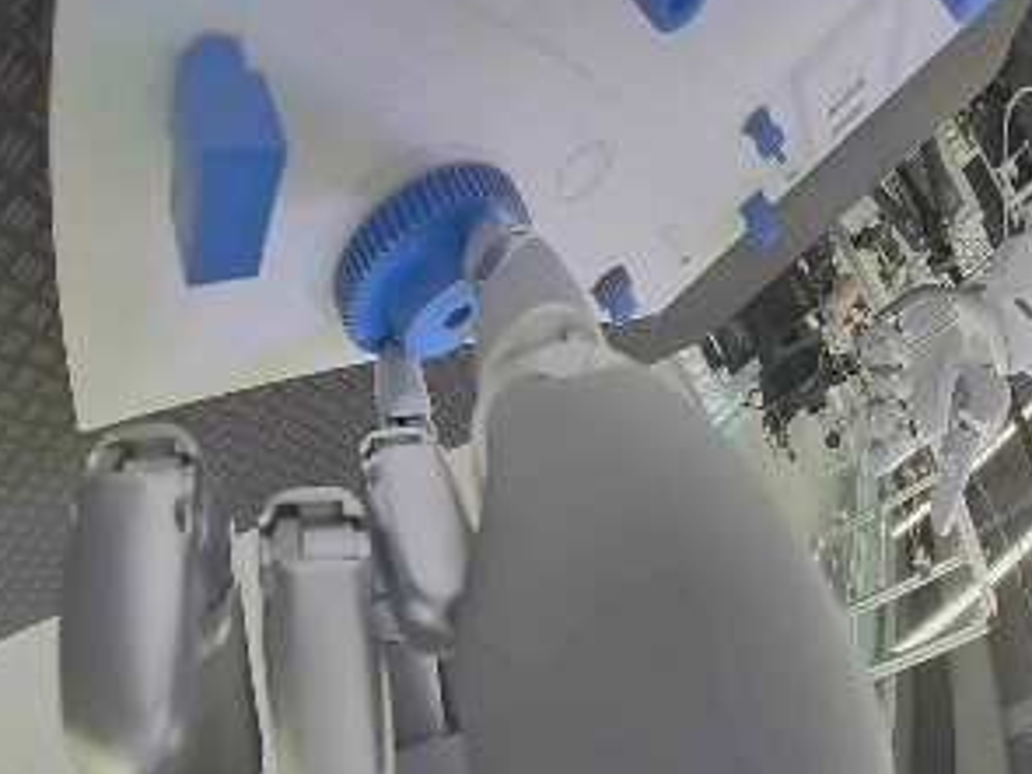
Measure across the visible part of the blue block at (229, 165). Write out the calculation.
Physical size ≈ 3.1 cm
Edge pixels: (229, 36), (229, 278)
Apparent size = 278 - 36 = 242 px
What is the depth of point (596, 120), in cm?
12.8
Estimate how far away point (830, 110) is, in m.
0.194
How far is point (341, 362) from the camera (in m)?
0.164
